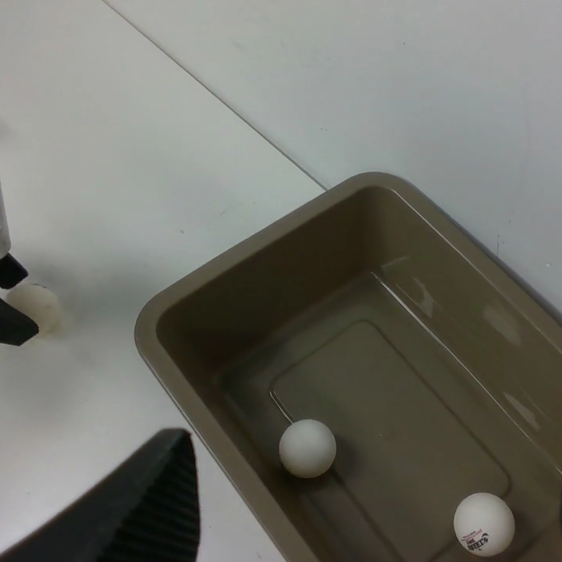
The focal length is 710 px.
* **the plain ball at (307, 446) physical width:** 0.040 meters.
* **the plain ball at (307, 446) distance from lens:** 0.490 meters.
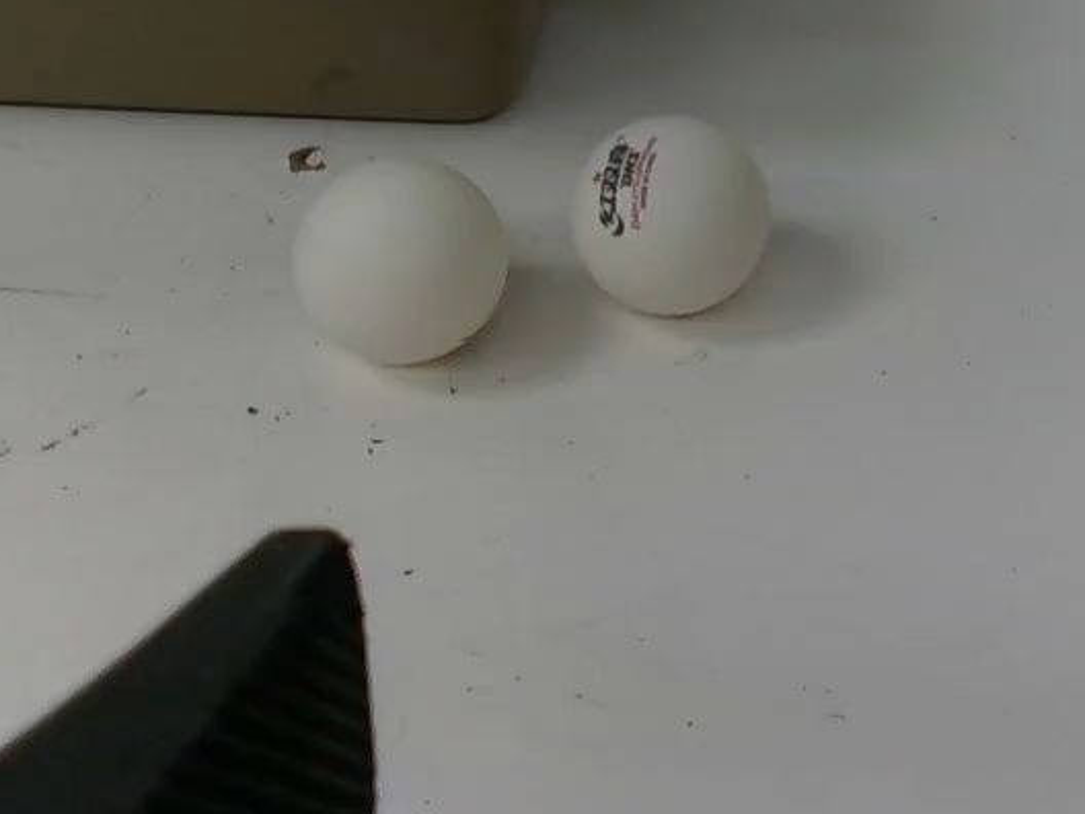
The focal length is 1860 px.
* **the plain ball at (403, 239) distance from lens:** 0.351 meters.
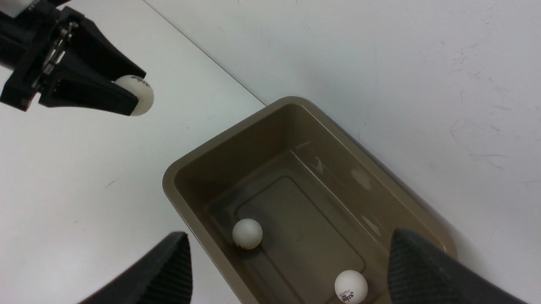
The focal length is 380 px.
* **the plain ball at (247, 229) distance from lens:** 0.488 meters.
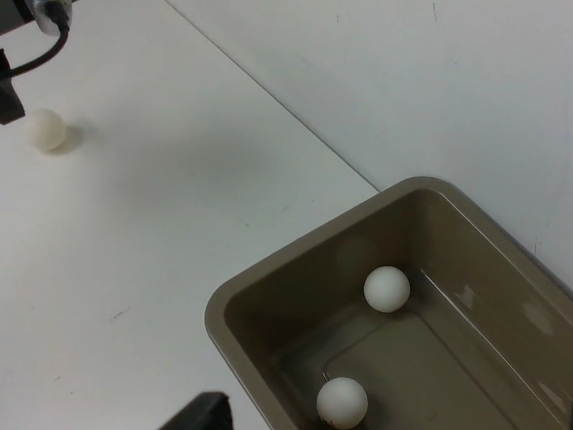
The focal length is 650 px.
* **the plain ball at (385, 290) distance from lens:** 0.551 meters.
